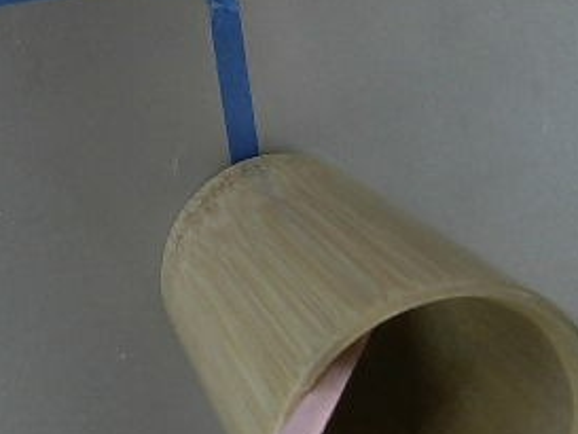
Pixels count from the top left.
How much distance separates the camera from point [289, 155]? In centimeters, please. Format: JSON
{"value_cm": 32.9}
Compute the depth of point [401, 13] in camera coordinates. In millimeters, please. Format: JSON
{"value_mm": 327}
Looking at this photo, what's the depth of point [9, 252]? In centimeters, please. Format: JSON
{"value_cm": 31.1}
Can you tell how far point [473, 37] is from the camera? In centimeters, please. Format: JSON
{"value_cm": 33.8}
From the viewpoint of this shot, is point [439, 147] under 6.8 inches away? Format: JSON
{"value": false}
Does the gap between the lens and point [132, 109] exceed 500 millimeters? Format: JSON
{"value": false}
